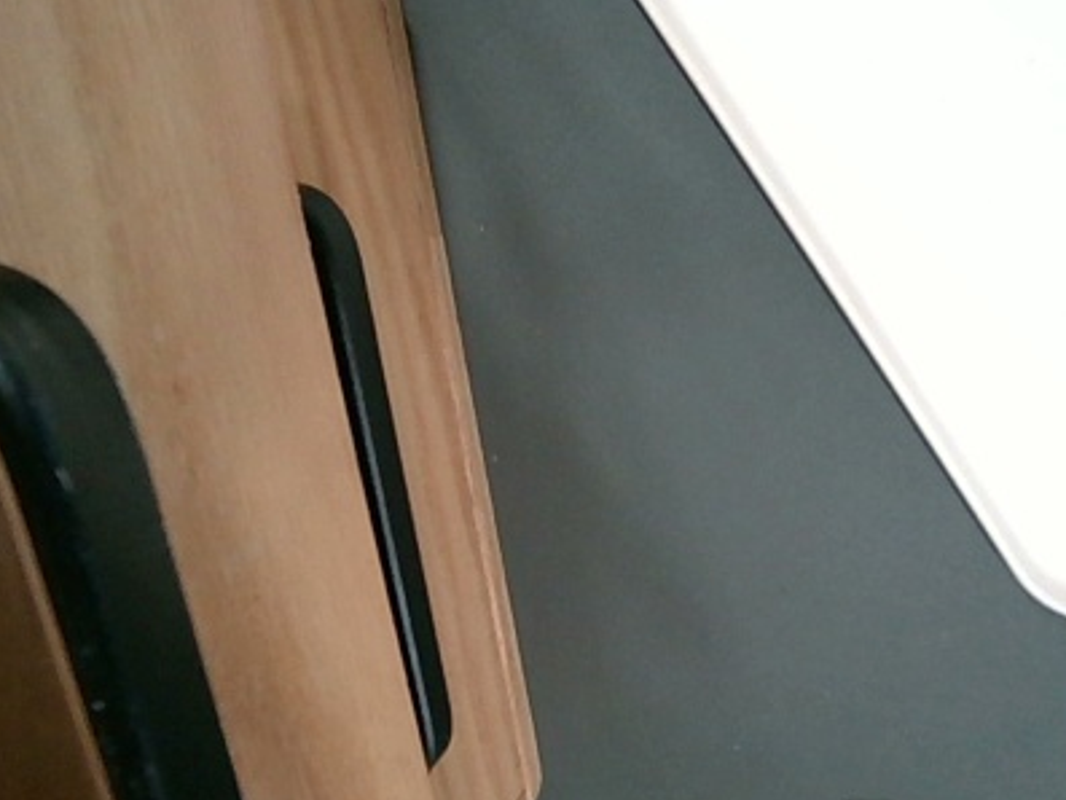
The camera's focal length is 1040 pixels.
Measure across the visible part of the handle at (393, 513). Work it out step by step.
Physical size: about 15.4 cm
Edge pixels: (323, 195), (445, 748)
Size in pixels = sqrt((445 - 323)^2 + (748 - 195)^2) = 566 px
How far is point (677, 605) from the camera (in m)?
0.40
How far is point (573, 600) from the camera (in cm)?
41.6
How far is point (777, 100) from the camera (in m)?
0.33
